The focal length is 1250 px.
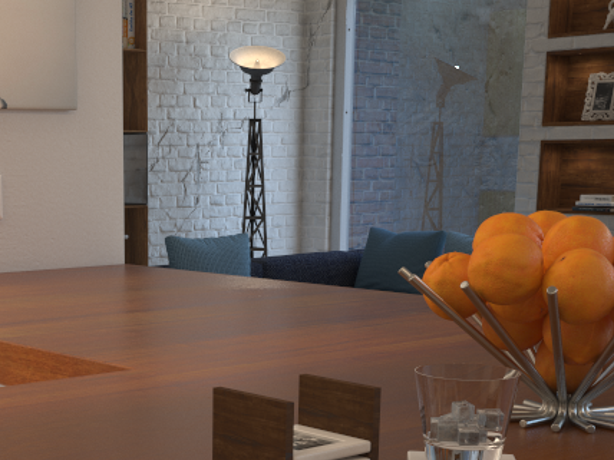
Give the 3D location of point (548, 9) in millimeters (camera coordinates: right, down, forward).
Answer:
(1208, -1090, 6909)

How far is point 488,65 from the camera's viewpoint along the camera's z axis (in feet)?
24.7

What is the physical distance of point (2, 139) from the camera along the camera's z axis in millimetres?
3074

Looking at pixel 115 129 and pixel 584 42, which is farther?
pixel 584 42

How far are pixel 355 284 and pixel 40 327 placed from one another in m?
5.27

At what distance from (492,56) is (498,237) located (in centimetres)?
636

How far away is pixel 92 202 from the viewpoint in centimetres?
327

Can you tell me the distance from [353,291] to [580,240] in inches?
55.8

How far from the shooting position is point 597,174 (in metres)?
6.90

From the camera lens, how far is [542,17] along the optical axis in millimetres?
6930

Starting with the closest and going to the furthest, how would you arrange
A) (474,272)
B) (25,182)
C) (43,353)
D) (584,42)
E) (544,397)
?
1. (474,272)
2. (544,397)
3. (43,353)
4. (25,182)
5. (584,42)

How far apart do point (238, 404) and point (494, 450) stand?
0.22 metres

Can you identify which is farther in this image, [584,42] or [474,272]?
[584,42]

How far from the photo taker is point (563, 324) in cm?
130

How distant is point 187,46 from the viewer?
25.4 feet

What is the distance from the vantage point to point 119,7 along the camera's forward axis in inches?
130

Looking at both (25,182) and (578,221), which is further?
(25,182)

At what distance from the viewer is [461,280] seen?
1.34 meters

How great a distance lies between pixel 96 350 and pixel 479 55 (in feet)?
19.6

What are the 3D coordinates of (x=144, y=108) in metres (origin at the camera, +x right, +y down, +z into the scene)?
(-0.90, -0.66, 7.03)

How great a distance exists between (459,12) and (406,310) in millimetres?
5501

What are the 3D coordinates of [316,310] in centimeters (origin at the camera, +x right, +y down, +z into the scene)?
(2, 15, 236)

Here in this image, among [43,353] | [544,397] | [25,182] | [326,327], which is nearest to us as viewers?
[544,397]
